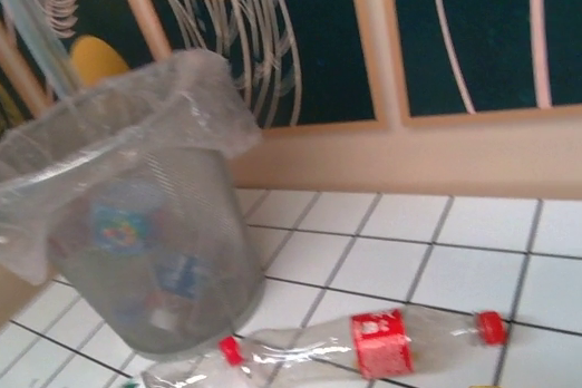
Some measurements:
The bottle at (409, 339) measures 5.8cm across.
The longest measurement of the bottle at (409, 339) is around 26.0cm.
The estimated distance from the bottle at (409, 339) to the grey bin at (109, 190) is 29.3cm.
